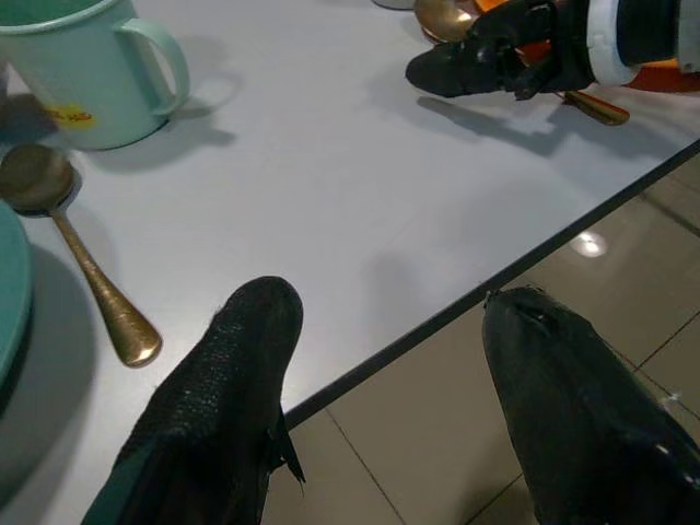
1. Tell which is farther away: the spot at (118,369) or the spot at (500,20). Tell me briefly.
The spot at (500,20) is the more distant one.
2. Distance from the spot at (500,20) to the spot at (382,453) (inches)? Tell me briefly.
Roughly 30.5in.
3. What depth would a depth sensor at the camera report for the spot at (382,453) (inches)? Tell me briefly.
About 32.9in.
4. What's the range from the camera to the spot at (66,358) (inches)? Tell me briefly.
Approximately 7.9in.
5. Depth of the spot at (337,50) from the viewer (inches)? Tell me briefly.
The depth is 13.7in.
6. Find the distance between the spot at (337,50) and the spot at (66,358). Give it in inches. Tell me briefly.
The distance is about 11.2in.
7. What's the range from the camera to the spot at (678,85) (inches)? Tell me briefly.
Looks like 11.3in.
